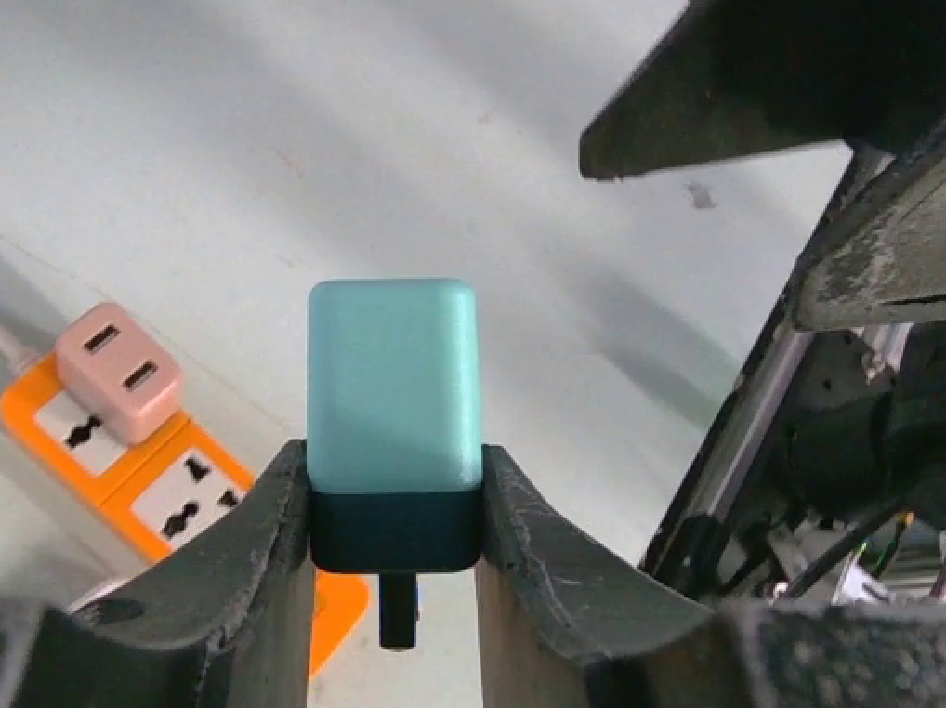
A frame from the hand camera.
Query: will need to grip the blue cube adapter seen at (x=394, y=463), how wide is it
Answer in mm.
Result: Roughly 26mm.
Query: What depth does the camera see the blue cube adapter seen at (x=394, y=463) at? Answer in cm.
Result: Its depth is about 11.8cm.
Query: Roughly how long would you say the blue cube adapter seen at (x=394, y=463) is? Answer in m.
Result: 0.044m, roughly.
